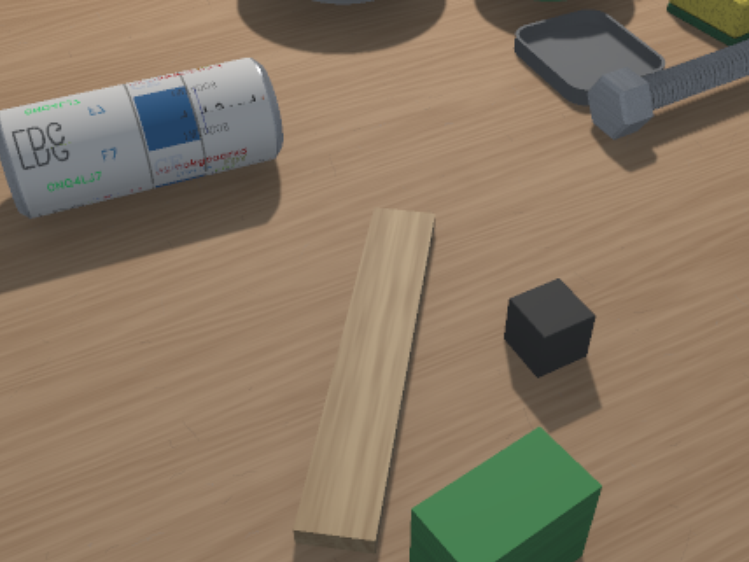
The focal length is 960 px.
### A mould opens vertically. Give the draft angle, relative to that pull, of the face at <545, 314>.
90 deg.

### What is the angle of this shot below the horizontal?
44 deg.

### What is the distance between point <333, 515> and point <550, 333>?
11.6 cm.

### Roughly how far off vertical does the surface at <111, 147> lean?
30 deg.

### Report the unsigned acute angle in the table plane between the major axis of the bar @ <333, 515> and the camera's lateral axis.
81 deg.

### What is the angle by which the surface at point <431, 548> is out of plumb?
0 deg.

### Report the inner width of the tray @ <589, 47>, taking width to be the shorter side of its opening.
6.2 cm.

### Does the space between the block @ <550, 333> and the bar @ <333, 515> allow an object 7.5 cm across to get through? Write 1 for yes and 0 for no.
0

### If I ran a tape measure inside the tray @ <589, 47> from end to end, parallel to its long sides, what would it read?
7.4 cm.

